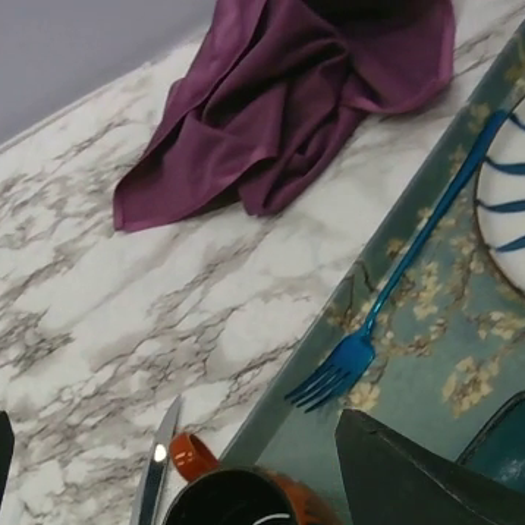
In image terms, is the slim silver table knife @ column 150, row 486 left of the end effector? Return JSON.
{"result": true}

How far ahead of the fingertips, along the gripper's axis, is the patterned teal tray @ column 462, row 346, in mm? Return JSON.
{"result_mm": 103}

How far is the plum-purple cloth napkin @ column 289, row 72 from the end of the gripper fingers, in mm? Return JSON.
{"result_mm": 333}

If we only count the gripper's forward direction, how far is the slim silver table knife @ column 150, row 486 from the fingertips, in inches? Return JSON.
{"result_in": 3.4}

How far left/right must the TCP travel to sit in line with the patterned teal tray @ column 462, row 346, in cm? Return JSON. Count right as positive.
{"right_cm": 14.0}

